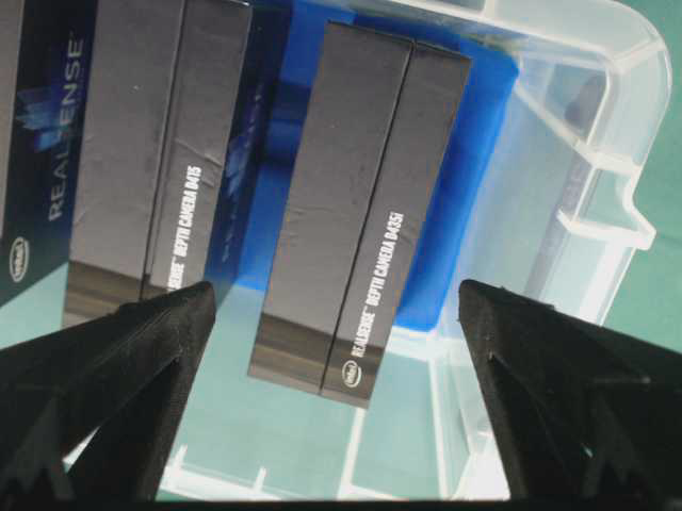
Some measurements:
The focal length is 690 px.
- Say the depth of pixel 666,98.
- Approximately 182 mm.
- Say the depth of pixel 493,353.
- Approximately 138 mm.
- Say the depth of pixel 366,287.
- Approximately 264 mm.
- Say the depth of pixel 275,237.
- Approximately 355 mm.
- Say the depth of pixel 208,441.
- Approximately 293 mm.
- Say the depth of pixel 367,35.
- Approximately 233 mm.
